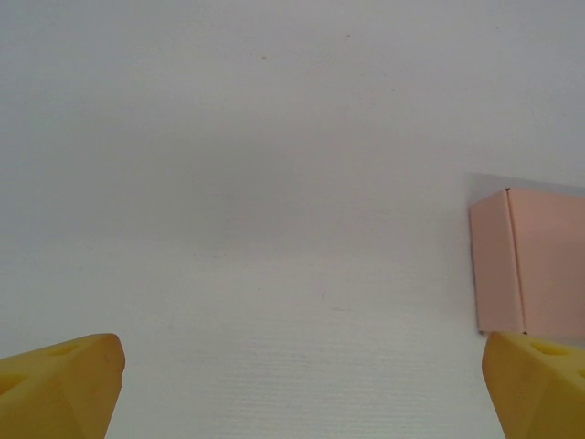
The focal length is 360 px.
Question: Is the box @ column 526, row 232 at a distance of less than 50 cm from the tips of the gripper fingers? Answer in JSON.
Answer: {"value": true}

